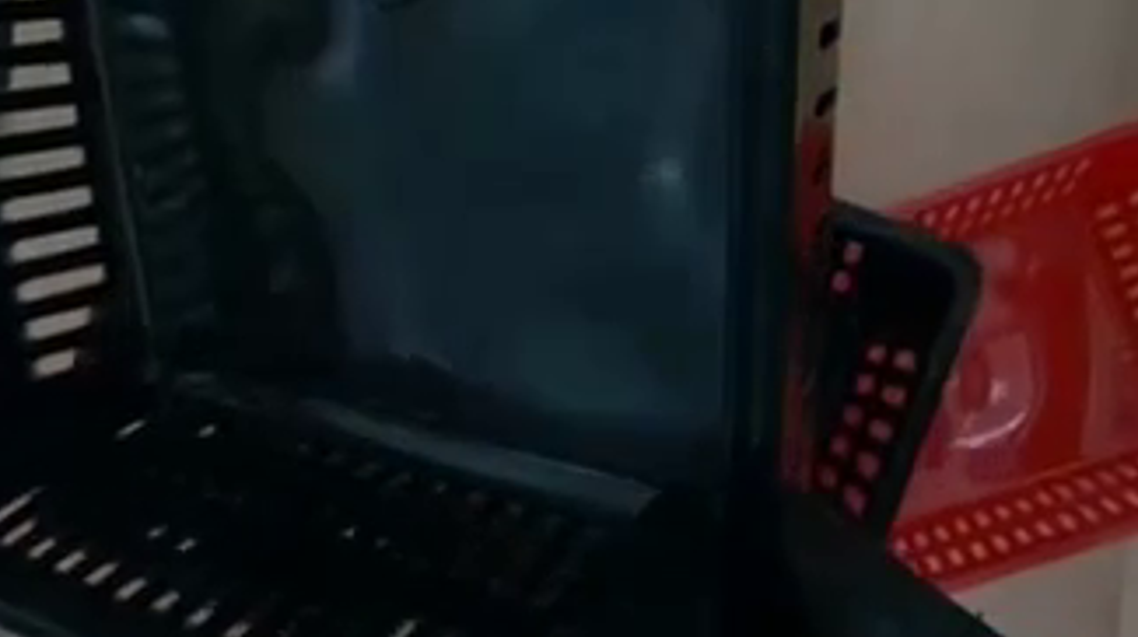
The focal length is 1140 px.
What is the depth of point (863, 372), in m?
0.208
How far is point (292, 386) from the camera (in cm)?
20.3
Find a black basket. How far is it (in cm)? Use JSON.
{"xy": [264, 36], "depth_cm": 18.6}
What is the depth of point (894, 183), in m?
0.395
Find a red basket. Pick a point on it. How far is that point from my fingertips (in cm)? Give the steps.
Where the fingertips would meet: pixel (746, 548), depth ≈ 11.0 cm
Red basket: pixel (1104, 432), depth ≈ 38.4 cm
Ahead = object depth − fingertip depth = 38.4 − 11.0 = 27.4 cm
Right of the fingertips ≈ 14.7 cm
Down from the fingertips ≈ 0.9 cm
Total distance = √(ahead² + right² + down²) = √(27.4² + 14.7² + 0.9²) = 31.1 cm
